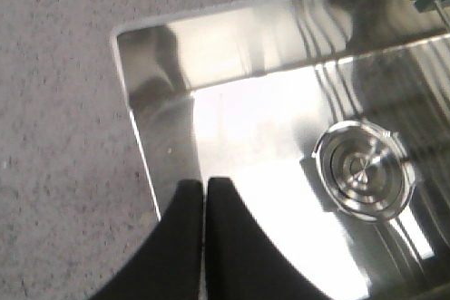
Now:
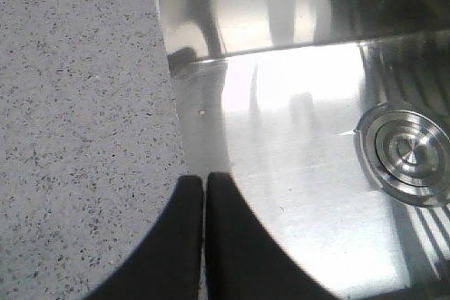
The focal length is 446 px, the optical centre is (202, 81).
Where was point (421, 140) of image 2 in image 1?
[372, 159]
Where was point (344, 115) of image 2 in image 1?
[302, 140]
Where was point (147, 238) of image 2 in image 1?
on the gripper
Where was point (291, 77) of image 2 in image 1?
[254, 107]
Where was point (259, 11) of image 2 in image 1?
[222, 58]
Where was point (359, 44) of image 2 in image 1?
[315, 68]
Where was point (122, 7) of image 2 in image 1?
[94, 109]
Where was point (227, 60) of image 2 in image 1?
[192, 95]
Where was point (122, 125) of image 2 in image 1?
[108, 240]
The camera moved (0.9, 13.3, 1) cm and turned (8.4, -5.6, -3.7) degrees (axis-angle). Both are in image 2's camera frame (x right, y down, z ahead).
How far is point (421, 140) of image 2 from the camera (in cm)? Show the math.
Match in image 1: (372, 159)
Lens distortion: small
With the camera's turn undone = (372, 159) rotated by (-8.4, 5.6, 3.7) degrees = (424, 247)
Shift in y = 247 − 140 = 107 px
Pixels from centre = 247 − 81 = 166 px
Depth = (focal length × move down − pixels from centre × move ahead) / shift = (446 × 13.3 − 166 × 1) / 107 = (5931.8 − 166) / 107 = 5765.8 / 107 = 53.9 cm
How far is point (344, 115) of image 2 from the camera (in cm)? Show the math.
Match in image 1: (302, 140)
Lens distortion: small
With the camera's turn undone = (302, 140) rotated by (-8.4, 5.6, 3.7) degrees = (347, 219)
Shift in y = 219 − 115 = 104 px
Pixels from centre = 219 − 81 = 138 px
Depth = (focal length × move down − pixels from centre × move ahead) / shift = (446 × 13.3 − 138 × 1) / 104 = (5931.8 − 138) / 104 = 5793.8 / 104 = 55.7 cm
